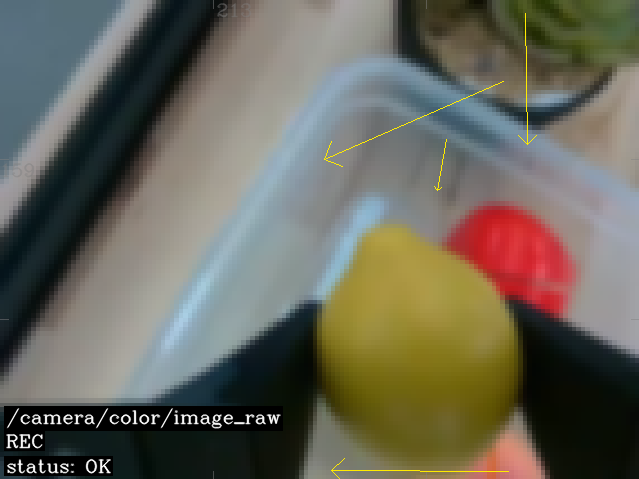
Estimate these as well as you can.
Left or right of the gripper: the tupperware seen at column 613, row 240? right
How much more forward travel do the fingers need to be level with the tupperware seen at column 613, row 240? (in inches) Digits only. 4.9
